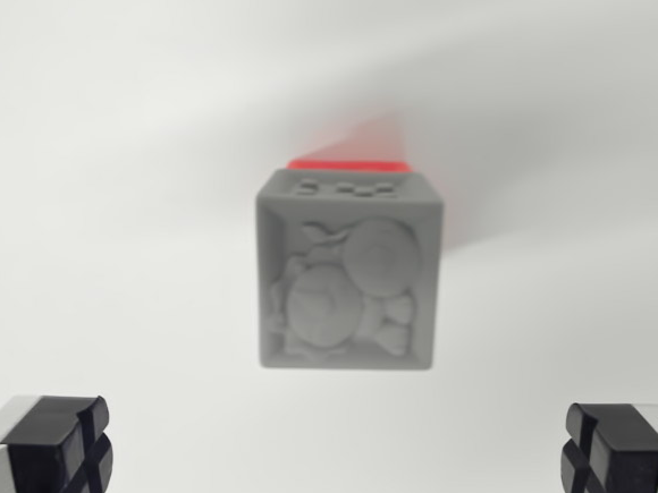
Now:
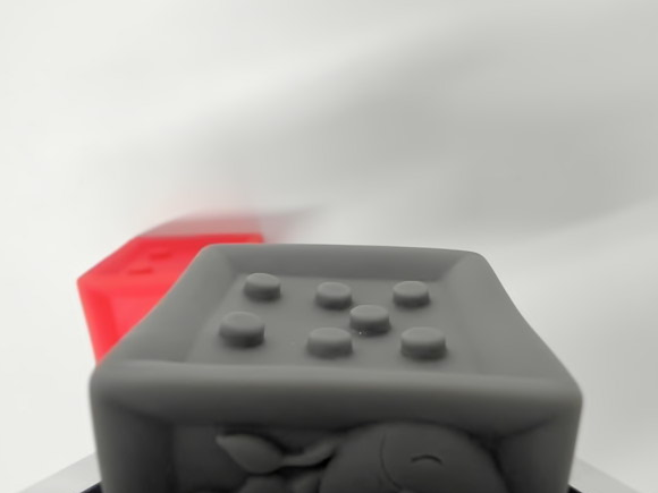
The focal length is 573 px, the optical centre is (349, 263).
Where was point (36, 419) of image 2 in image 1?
[180, 328]
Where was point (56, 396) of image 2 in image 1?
[201, 307]
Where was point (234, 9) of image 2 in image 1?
out of view
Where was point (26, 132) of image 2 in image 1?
[207, 57]
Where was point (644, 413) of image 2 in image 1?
out of view
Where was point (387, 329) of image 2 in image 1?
moved
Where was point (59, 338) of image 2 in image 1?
[211, 252]
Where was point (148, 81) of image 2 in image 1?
[323, 15]
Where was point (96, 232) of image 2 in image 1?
[258, 155]
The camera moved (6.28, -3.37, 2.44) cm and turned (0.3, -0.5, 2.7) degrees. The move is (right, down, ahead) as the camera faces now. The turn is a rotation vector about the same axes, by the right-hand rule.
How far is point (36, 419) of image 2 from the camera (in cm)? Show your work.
Same point in image 1: (180, 328)
Lens distortion: small
With the camera's turn undone = (180, 328) rotated by (-0.3, 0.5, -2.7) degrees = (189, 339)
Disparity in x = 189 - 36 = 153 px
Pixels from centre = 189 - 349 = -160 px
Depth = (focal length × move right - pixels from centre × move ahead) / disparity = (573 × 6.28 - (-160) × 2.44) / 153 = (3598.44 - (-390.4)) / 153 = 3988.84 / 153 = 26.1 cm
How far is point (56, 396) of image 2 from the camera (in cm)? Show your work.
Same point in image 1: (201, 307)
Lens distortion: small
With the camera's turn undone = (201, 307) rotated by (-0.3, 0.5, -2.7) degrees = (209, 317)
Disparity in x = 209 - 56 = 153 px
Pixels from centre = 209 - 349 = -140 px
Depth = (focal length × move right - pixels from centre × move ahead) / disparity = (573 × 6.28 - (-140) × 2.44) / 153 = (3598.44 - (-341.6)) / 153 = 3940.04 / 153 = 25.8 cm
